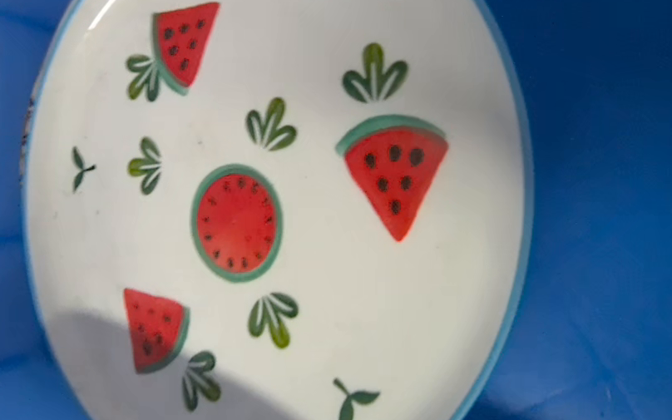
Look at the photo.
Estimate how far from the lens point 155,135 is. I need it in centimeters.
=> 21.1 cm
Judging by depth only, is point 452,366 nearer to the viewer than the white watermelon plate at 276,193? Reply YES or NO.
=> YES
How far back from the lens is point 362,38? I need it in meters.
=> 0.177 m
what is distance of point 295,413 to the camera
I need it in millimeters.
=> 179 mm
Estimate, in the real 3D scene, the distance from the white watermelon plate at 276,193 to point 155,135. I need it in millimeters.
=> 59 mm
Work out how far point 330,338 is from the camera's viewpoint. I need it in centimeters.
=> 17.8 cm
